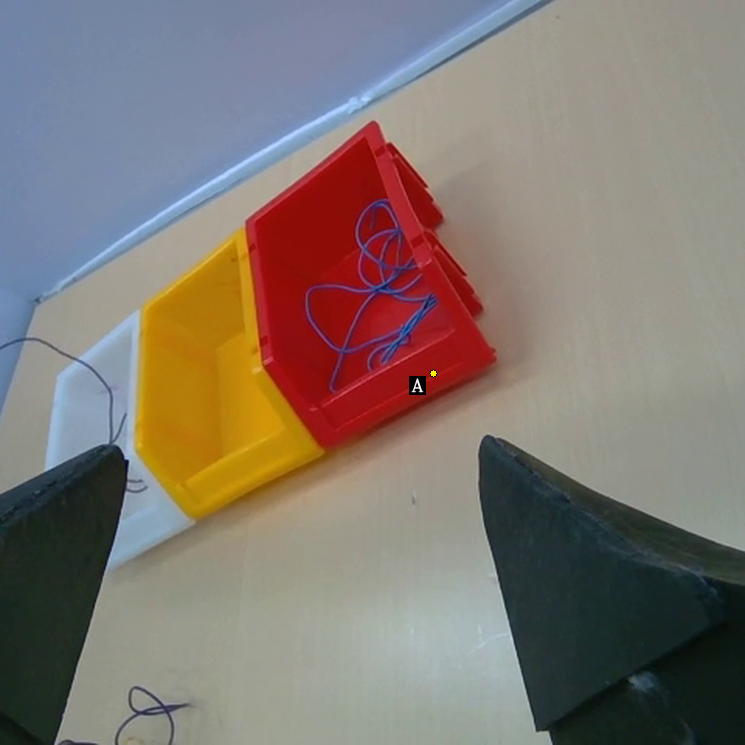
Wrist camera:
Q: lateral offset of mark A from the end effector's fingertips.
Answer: I'd say 7 cm right.
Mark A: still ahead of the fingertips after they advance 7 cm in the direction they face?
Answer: Yes.
